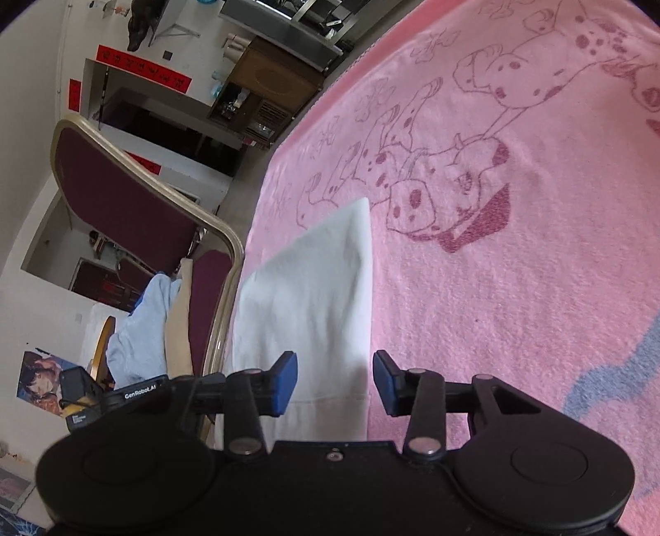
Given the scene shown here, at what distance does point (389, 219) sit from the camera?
0.205 m

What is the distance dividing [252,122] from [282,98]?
344 millimetres

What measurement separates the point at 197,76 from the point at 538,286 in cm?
280.3

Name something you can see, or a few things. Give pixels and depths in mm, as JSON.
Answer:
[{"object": "chair", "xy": [135, 215], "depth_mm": 535}]

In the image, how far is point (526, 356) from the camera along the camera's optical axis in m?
0.105

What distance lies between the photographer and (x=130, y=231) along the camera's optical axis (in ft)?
1.951

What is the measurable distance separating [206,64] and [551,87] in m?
2.638

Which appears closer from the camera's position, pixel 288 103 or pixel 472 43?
pixel 472 43

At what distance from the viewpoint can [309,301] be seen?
219 mm

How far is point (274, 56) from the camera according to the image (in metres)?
1.614

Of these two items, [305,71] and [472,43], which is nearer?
[472,43]

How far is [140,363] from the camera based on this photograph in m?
0.389

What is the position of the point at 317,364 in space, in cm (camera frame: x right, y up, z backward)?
(-1.3, -5.1, -19.9)

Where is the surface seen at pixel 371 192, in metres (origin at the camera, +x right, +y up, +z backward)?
(0.027, 0.075, -0.235)

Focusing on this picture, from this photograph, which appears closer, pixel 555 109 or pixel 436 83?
pixel 555 109

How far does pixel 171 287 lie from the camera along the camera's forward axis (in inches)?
19.29

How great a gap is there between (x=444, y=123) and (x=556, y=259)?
0.448 feet

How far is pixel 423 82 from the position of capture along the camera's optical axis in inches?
8.88
